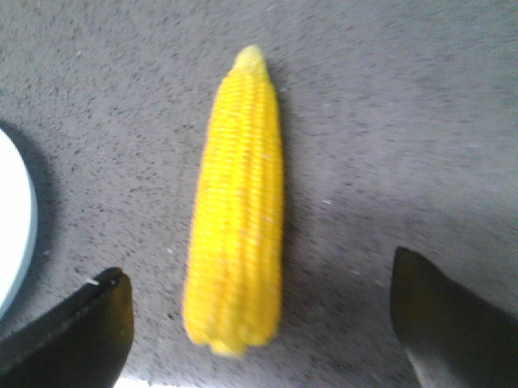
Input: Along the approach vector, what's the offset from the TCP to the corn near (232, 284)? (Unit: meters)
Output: Around 0.06 m to go.
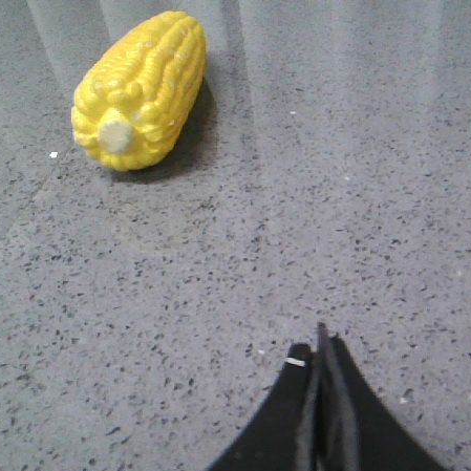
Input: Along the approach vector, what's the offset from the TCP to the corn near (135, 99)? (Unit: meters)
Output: Around 0.14 m to go.
